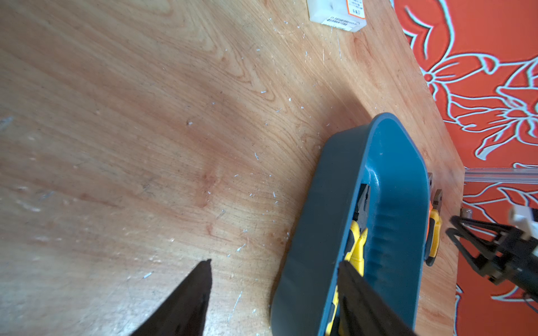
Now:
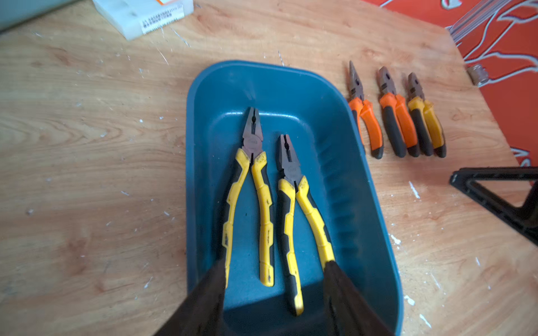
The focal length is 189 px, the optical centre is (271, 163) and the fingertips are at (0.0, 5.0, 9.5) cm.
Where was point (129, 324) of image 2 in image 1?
[215, 275]
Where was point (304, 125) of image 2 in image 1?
[378, 186]
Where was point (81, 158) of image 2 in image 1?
[242, 101]
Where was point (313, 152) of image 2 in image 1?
[374, 210]
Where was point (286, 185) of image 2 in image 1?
[356, 228]
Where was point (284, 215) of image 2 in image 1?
[347, 251]
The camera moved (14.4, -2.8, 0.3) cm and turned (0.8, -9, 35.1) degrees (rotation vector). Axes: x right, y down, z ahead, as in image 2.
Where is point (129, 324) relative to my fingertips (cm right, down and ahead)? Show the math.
In image 1: (215, 275)
Lens distortion: small
Without the rotation = (215, 275) rotated by (-0.8, 9, -35.1) degrees = (319, 281)
Disparity in x = 319 - 129 = 190 px
Pixels from centre = 319 - 271 = 48 px
Depth = (focal length * move right - pixels from centre * move ahead) / disparity = (189 * 14.4 - 48 * 0.3) / 190 = (2721.6 - 14.4) / 190 = 2707.2 / 190 = 14.2 cm
Right of the camera ~ -10.7 cm
Down from the camera ~ 11.4 cm
Offset = (right, down, depth) - fingertips = (-10.7, 11.4, 14.2) - (0.0, 5.0, 9.5) = (-10.7, 6.4, 4.7) cm
If I closed now, would that point be between the fingertips? no
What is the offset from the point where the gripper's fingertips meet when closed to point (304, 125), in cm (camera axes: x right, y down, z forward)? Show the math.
In image 1: (378, 186)
Lens distortion: small
Without the rotation = (378, 186) rotated by (-0.8, 9, -35.1) degrees = (413, 109)
Disparity in x = 413 - 304 = 109 px
Pixels from centre = 413 - 271 = 142 px
Depth = (focal length * move right - pixels from centre * move ahead) / disparity = (189 * 14.4 - 142 * 0.3) / 109 = (2721.6 - 42.6) / 109 = 2679 / 109 = 24.6 cm
Right of the camera ~ 4.3 cm
Down from the camera ~ -4.6 cm
Offset = (right, down, depth) - fingertips = (4.3, -4.6, 24.6) - (0.0, 5.0, 9.5) = (4.3, -9.6, 15.1) cm
If I closed now, would that point be between the fingertips? no
